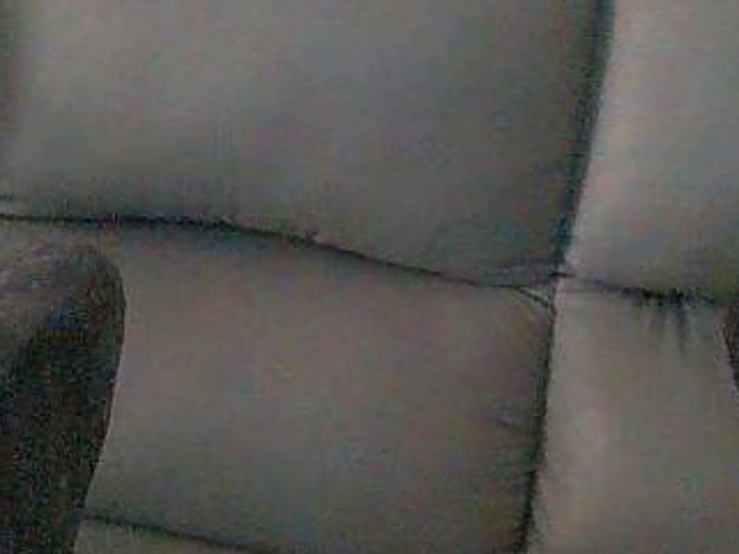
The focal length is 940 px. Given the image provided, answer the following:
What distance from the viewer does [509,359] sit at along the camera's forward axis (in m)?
0.762

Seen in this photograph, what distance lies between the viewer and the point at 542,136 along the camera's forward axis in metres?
0.731

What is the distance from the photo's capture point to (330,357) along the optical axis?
0.752 metres

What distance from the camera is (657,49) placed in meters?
0.705

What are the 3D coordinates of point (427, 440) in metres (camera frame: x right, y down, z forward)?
(0.046, 0.129, 0.745)

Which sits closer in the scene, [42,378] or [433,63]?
[42,378]

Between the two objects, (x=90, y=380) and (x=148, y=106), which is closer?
(x=90, y=380)

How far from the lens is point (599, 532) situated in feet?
2.377

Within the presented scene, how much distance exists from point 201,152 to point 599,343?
0.357m

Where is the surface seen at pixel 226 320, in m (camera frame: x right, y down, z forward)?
(-0.117, 0.035, 0.760)

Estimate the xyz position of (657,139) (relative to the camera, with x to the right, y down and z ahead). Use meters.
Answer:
(0.220, -0.106, 0.710)

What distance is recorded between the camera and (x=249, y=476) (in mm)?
739

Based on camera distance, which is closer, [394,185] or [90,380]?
[90,380]

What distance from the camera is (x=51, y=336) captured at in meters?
0.078

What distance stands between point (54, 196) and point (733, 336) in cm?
76.4

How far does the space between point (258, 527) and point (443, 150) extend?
13.11 inches

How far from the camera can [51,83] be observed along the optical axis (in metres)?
0.761

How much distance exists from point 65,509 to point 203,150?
68.2cm

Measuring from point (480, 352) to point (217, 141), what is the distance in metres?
0.273

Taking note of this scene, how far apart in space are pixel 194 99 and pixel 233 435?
270 millimetres

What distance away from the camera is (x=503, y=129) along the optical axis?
2.382ft
